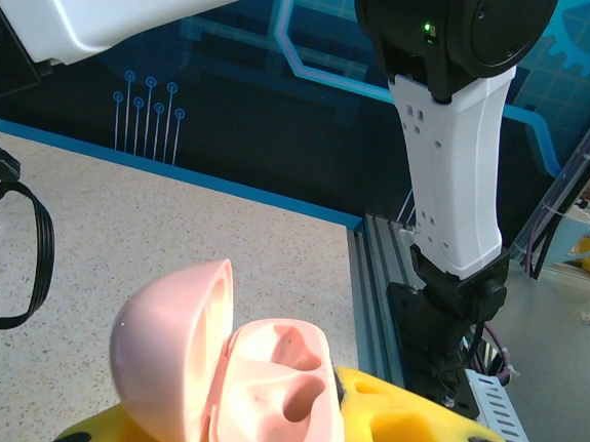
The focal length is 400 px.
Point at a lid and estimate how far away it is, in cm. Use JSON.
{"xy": [172, 328], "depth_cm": 5.7}
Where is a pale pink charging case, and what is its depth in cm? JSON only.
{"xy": [257, 387], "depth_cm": 6.8}
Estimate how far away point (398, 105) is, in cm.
27.6
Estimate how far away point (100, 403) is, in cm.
31.7
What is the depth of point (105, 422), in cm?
6.5
